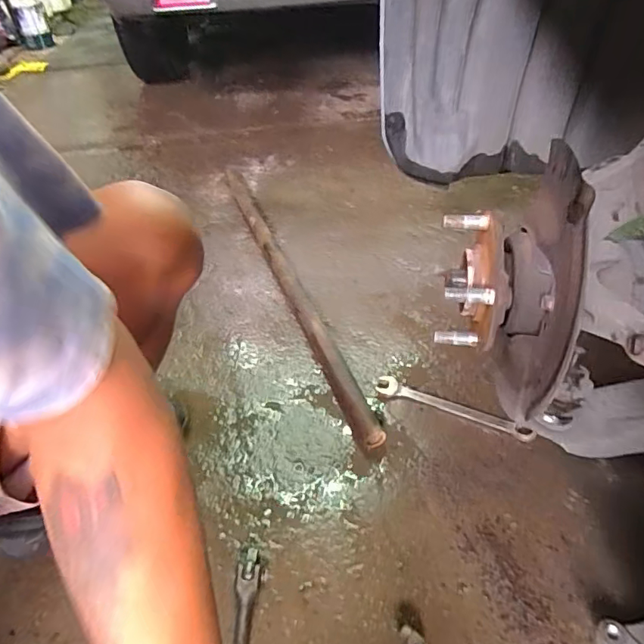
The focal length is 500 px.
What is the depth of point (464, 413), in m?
0.731
